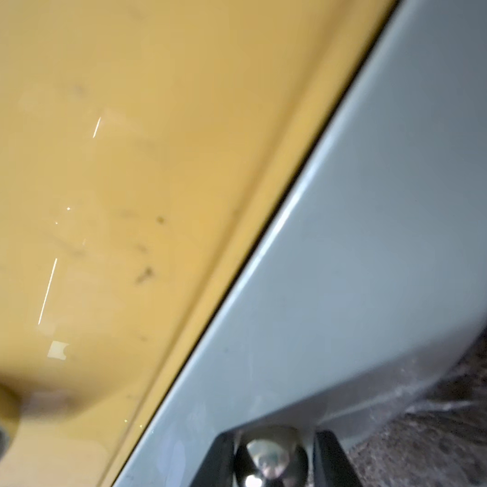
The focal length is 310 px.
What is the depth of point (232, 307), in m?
0.064
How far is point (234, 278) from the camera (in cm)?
6.2
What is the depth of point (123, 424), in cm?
9.0
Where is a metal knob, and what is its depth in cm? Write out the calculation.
Position in the image: (270, 462)
Edges: (233, 467), (308, 467)
Size in the image = 308 - 233 = 75 px
Physical size ≈ 2.0 cm
Depth = focal length × physical size / size in the image = 310 × 2.0 / 75 = 8.3 cm
